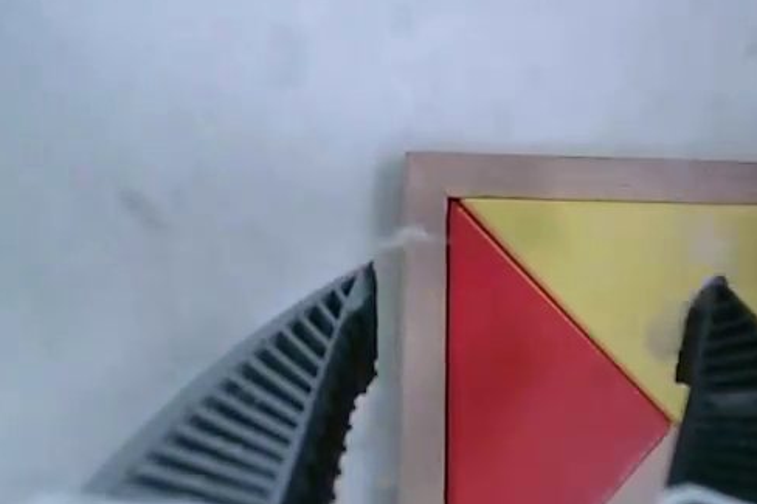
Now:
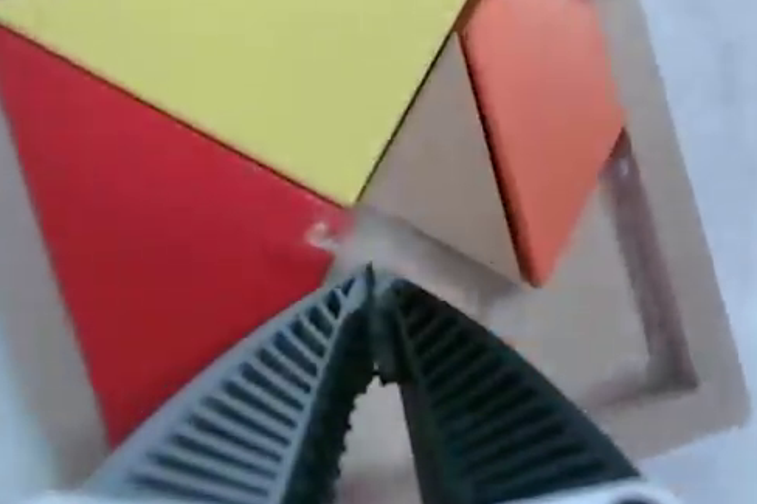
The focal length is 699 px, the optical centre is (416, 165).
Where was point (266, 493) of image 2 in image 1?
on the gripper
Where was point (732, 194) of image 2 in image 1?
out of view
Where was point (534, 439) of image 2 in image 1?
on the gripper
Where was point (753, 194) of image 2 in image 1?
out of view
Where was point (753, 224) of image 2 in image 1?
out of view
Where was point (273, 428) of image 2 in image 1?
on the gripper
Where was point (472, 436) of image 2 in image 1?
on the gripper
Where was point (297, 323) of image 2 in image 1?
on the gripper
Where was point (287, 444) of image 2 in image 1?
on the gripper
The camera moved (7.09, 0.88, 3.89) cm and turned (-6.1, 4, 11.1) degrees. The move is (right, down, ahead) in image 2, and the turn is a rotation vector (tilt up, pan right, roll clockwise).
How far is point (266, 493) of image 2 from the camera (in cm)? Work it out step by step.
Match in image 1: it moves with the camera, so can't triangulate
Depth ~ 8.2 cm
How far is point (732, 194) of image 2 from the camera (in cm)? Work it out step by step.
Match in image 1: out of view, so can't triangulate
Depth ~ 14.2 cm
